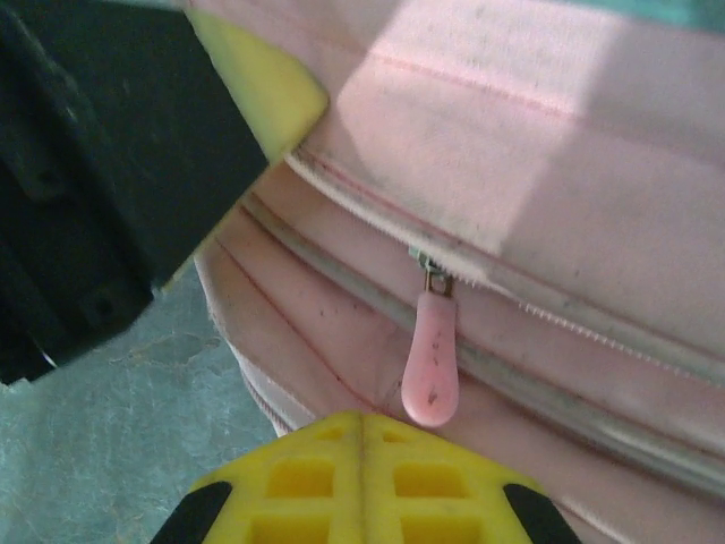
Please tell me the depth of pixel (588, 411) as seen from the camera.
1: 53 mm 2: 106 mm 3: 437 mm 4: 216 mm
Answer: 2: 106 mm
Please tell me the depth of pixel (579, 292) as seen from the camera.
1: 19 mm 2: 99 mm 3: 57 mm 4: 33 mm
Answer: 2: 99 mm
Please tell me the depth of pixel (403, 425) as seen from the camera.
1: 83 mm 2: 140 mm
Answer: 1: 83 mm
